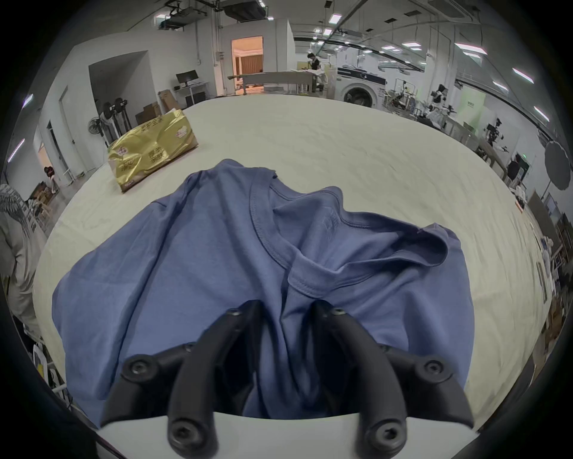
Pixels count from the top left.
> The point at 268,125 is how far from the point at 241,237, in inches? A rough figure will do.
Looks like 11 in.
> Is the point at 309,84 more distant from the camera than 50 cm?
Yes.
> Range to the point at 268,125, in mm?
I'd say 321 mm.
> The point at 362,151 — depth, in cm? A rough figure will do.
Close to 26 cm.
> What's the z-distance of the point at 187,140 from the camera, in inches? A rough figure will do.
Close to 9 in.
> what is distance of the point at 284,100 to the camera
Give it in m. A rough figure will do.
Around 0.58 m.
